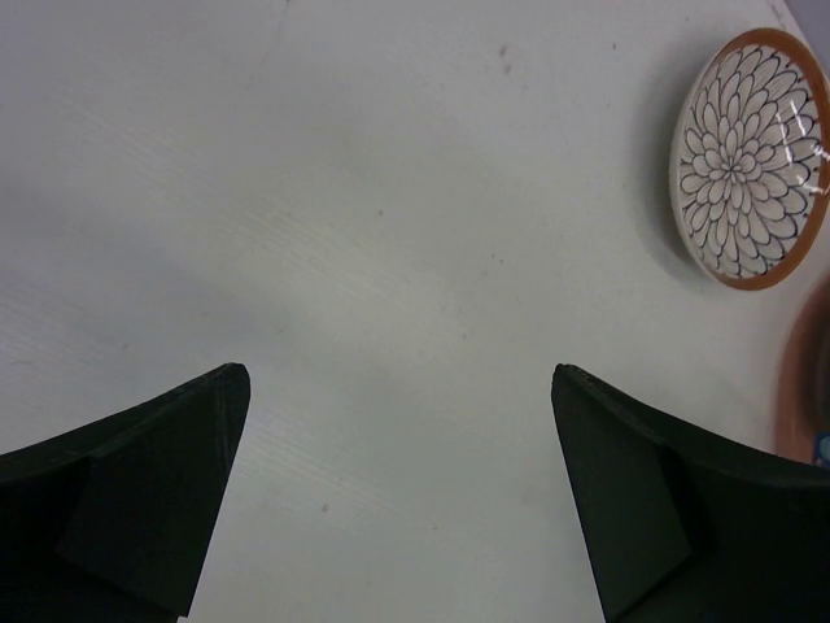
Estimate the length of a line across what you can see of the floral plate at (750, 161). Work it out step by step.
Actual size ≈ 19.7 cm
Edges: (750, 31), (750, 288)
Size in the image = 288 − 31 = 257 px
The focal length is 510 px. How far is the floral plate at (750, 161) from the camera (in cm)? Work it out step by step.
Depth = focal length × actual size / size in the image = 510 × 19.7 / 257 = 39.1 cm
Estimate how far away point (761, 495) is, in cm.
5.9
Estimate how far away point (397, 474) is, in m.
0.333
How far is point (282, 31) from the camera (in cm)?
26.3
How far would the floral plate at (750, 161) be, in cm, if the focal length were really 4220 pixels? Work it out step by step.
Depth = focal length × actual size / size in the image = 4220 × 19.7 / 257 = 323.5 cm
